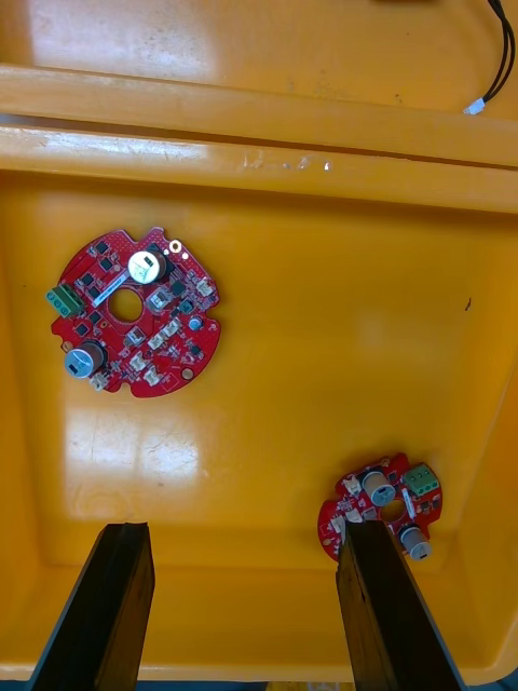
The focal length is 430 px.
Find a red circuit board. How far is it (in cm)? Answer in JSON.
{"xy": [180, 358], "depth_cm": 23.3}
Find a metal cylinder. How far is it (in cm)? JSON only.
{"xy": [377, 486], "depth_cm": 26.1}
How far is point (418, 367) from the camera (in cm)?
25.7
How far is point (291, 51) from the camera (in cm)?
19.5
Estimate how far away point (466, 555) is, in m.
0.299
